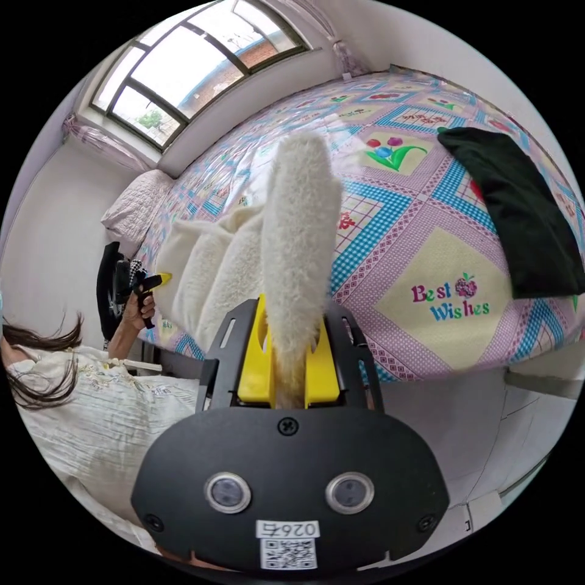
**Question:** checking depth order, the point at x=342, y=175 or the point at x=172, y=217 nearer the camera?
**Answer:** It looks like the point at x=342, y=175 is nearer.

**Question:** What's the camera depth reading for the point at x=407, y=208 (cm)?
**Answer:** Approximately 22.6 cm.

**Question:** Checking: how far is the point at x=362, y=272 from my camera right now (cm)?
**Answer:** 23.9 cm or so.

